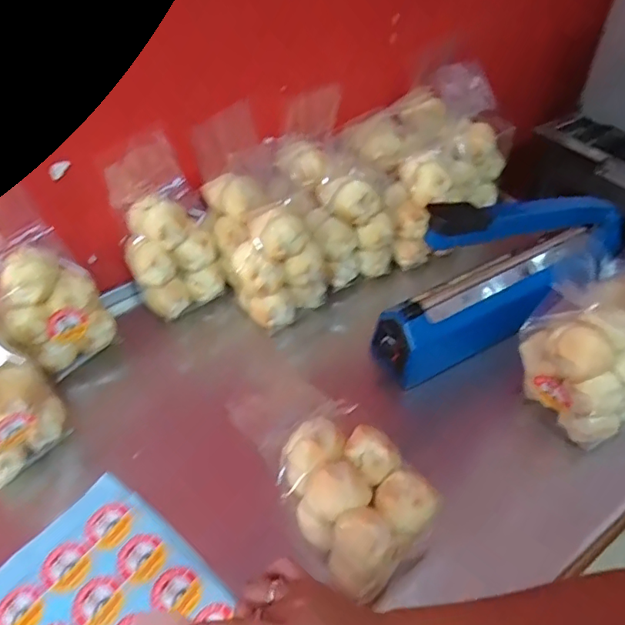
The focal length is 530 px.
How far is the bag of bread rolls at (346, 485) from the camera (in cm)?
51.1
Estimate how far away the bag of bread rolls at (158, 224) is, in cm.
65.0
